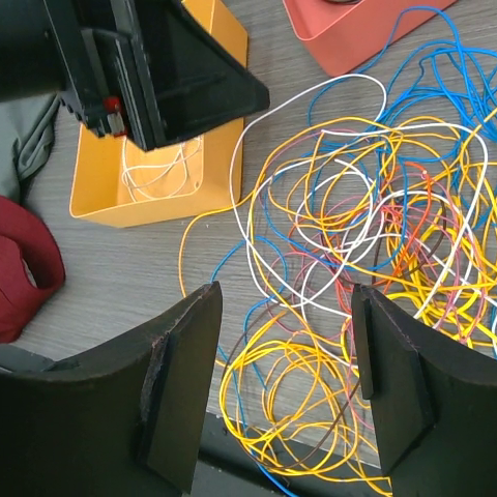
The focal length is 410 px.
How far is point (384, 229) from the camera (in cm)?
31.6
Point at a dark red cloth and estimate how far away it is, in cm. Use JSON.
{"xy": [1, 299], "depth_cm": 49.7}
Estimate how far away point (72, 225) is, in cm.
51.3
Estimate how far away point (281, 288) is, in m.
0.35
